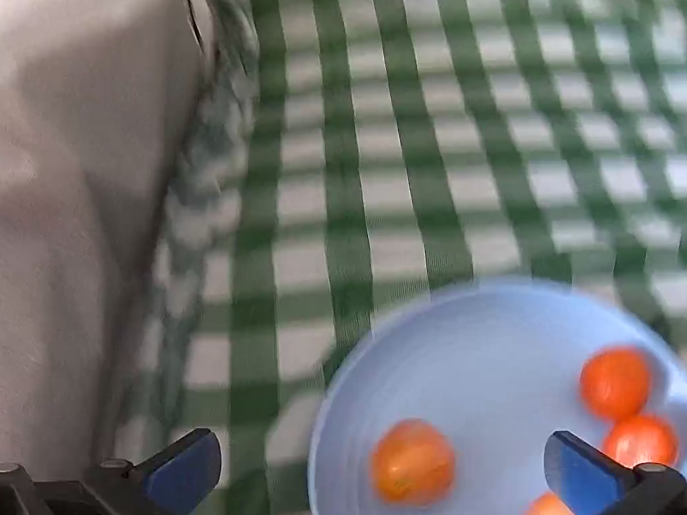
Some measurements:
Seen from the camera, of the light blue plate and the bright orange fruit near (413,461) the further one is the light blue plate.
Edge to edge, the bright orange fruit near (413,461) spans 38 millimetres.
